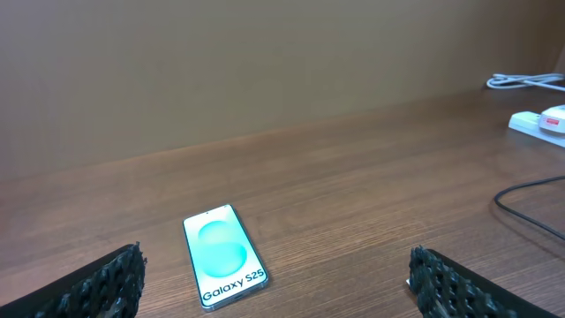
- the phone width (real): 7 cm.
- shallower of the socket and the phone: The phone.
